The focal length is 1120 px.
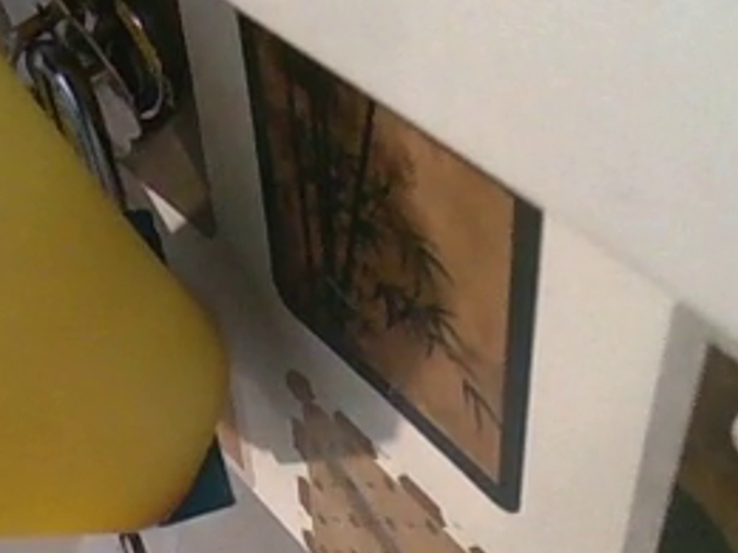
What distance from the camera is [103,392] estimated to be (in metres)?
0.075

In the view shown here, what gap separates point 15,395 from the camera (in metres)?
0.068

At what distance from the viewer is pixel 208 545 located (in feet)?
0.545

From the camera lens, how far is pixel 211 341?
0.288 feet

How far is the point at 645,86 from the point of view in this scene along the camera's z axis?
0.043 meters

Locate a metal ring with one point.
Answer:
[49,41]
